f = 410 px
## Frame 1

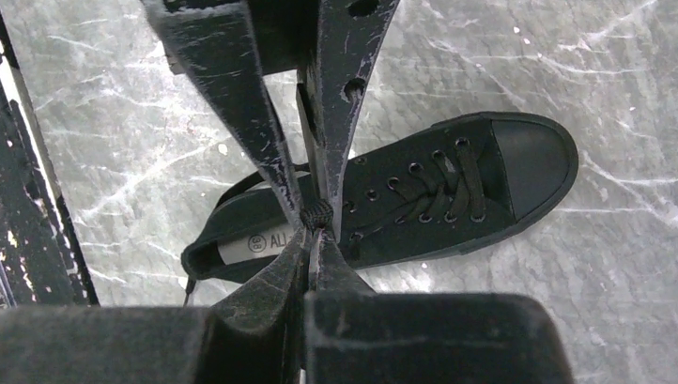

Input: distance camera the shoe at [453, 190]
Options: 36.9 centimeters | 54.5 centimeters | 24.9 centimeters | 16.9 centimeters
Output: 24.9 centimeters
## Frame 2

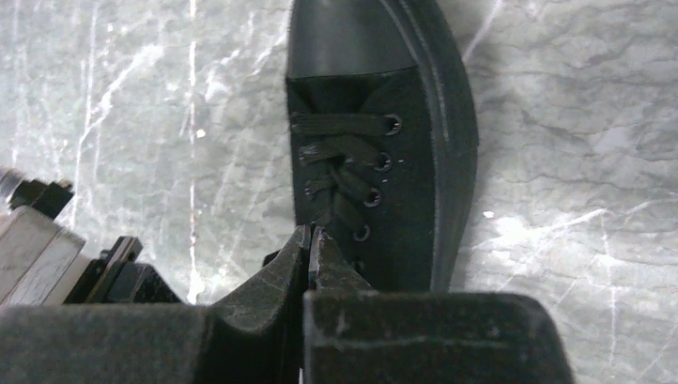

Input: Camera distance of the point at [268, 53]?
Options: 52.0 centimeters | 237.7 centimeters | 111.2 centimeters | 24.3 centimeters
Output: 24.3 centimeters
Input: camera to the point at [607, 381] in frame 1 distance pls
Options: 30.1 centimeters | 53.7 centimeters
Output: 30.1 centimeters
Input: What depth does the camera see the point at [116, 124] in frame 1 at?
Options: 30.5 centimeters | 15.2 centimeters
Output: 30.5 centimeters
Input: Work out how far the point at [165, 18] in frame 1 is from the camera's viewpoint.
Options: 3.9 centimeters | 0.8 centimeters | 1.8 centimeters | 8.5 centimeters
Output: 8.5 centimeters
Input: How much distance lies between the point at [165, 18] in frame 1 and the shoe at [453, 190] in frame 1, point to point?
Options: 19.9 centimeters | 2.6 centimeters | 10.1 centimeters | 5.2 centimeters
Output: 19.9 centimeters
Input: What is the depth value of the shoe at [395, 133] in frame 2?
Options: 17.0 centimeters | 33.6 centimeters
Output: 17.0 centimeters
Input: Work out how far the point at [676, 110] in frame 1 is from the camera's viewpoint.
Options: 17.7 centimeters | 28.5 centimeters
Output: 28.5 centimeters
